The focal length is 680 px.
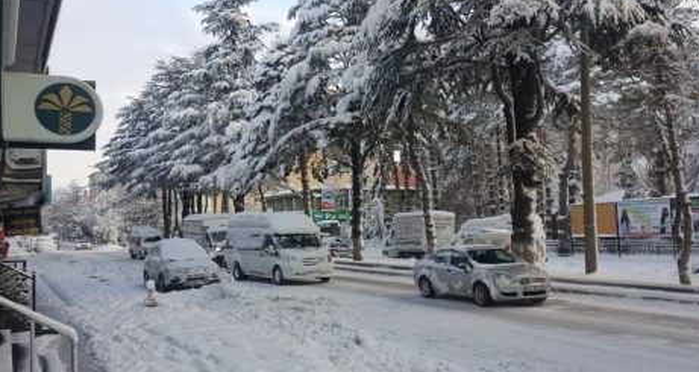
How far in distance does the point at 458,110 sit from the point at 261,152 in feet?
40.1

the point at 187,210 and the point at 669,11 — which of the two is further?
the point at 187,210

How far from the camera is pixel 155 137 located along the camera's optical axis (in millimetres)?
54524

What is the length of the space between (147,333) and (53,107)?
5425mm

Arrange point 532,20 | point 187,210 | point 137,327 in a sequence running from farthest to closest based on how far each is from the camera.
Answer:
1. point 187,210
2. point 532,20
3. point 137,327

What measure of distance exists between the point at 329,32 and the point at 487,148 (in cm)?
1478

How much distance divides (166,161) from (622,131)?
33002 millimetres

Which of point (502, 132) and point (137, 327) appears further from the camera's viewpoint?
point (502, 132)

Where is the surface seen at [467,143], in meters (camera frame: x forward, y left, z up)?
(31.22, -5.46, 1.96)

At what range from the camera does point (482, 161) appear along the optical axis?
157ft

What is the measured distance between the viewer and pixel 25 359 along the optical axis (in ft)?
32.8

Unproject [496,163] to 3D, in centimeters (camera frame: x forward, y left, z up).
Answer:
(4579, -997, 154)

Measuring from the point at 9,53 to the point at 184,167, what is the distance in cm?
4228

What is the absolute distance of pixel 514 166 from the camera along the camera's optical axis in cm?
2195

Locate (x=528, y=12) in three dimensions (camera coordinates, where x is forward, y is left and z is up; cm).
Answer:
(1813, -480, 464)

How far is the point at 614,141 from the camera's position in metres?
41.2

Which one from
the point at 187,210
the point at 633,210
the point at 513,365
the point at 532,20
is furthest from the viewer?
the point at 187,210

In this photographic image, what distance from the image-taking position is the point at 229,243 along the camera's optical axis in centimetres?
2711

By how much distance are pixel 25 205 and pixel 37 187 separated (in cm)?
1547

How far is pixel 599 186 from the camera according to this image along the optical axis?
6409 cm

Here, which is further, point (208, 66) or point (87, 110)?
point (208, 66)

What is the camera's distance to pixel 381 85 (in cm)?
2391

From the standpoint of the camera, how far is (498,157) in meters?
44.8
